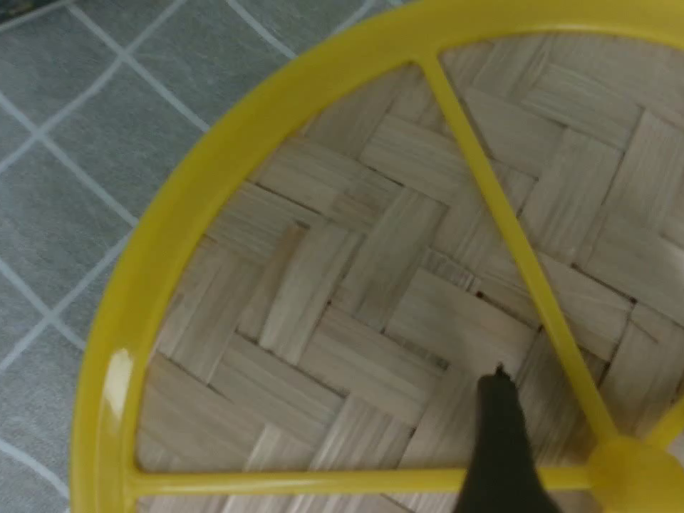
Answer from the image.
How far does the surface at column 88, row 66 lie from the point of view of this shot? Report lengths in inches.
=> 9.4
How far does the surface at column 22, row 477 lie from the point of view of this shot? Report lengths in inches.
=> 8.6
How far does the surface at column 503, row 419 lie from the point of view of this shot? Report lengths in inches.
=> 3.7
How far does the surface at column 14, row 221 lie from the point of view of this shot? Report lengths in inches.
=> 9.2
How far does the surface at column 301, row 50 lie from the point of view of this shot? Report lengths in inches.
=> 9.4
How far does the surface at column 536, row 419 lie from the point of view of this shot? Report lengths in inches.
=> 5.5
